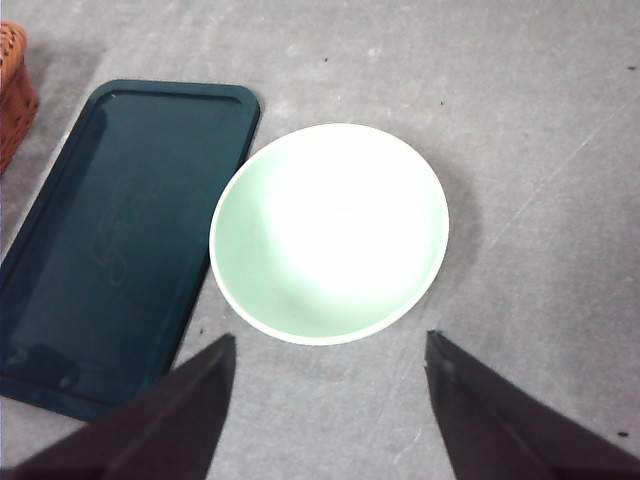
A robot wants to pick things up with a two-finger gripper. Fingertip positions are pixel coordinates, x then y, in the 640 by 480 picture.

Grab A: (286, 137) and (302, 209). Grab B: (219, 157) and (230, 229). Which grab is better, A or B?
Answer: A

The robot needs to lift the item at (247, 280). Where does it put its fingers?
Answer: [[215, 291], [266, 270]]

